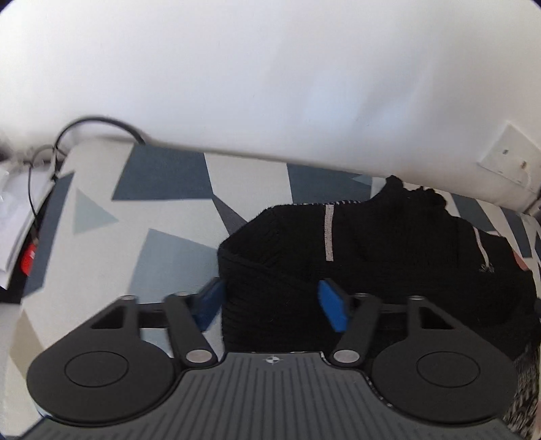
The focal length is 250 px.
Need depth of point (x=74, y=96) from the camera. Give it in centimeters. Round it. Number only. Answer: 20
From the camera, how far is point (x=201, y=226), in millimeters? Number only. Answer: 226
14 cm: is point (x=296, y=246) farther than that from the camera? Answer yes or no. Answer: Yes.
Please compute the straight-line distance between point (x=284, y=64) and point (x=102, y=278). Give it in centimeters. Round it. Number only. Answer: 26
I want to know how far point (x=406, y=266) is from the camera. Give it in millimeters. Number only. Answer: 209
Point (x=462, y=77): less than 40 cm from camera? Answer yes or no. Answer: Yes.
